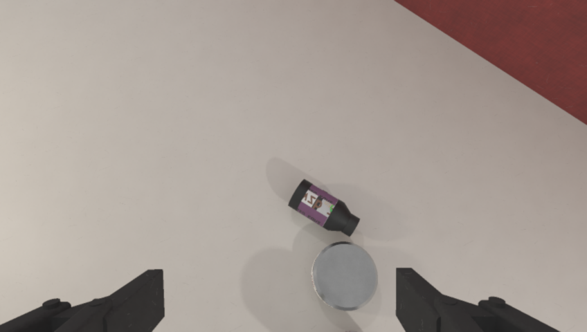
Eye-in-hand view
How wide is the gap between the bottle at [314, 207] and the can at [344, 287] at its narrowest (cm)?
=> 0.9
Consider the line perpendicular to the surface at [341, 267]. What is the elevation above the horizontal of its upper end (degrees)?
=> 90
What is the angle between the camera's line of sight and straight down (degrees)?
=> 23
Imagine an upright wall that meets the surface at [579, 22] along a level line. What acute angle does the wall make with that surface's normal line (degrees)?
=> 90
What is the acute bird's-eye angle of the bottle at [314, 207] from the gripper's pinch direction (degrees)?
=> 32
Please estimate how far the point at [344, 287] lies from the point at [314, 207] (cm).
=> 10.7
